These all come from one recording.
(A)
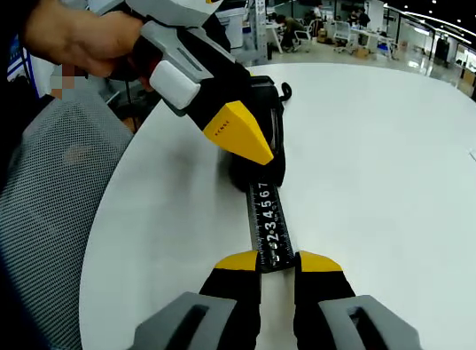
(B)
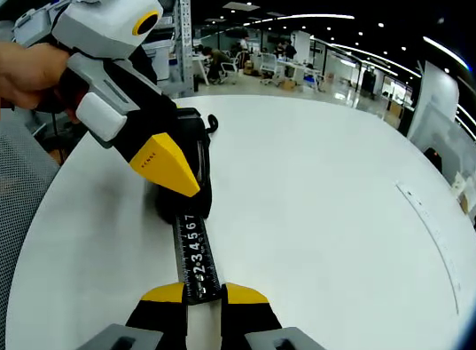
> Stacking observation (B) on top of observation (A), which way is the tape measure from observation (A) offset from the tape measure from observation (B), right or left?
right
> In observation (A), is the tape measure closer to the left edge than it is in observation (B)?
no
